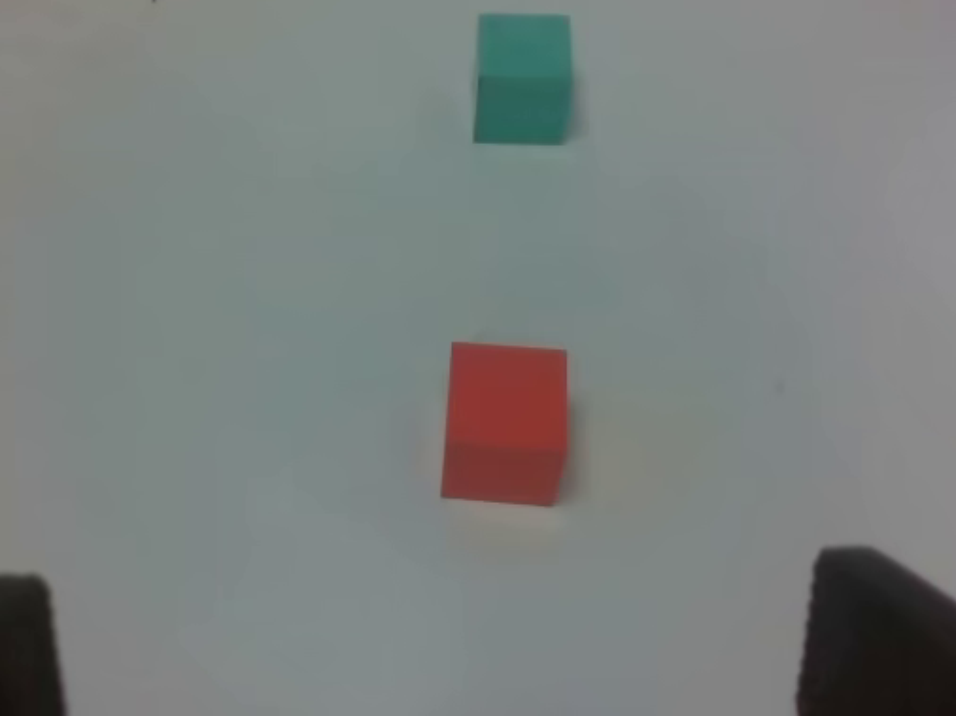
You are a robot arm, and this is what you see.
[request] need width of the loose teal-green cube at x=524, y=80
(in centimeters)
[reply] 4.0 cm
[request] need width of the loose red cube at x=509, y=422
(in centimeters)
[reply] 4.0 cm
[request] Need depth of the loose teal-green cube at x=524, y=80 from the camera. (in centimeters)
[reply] 49.4 cm
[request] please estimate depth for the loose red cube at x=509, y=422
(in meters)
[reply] 0.377 m
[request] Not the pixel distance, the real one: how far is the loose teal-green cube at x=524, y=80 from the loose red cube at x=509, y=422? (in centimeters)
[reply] 18.1 cm
